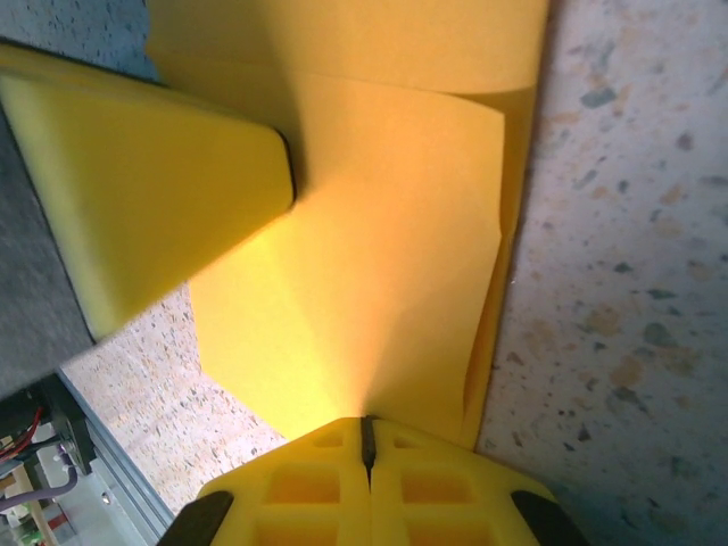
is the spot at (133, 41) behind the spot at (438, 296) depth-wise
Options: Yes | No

Yes

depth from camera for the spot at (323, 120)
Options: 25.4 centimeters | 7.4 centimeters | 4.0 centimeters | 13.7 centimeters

7.4 centimeters

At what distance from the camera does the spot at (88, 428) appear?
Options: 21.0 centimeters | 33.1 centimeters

33.1 centimeters

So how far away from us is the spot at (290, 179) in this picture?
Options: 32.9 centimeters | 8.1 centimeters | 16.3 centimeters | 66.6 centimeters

8.1 centimeters

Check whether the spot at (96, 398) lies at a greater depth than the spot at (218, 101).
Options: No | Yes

Yes

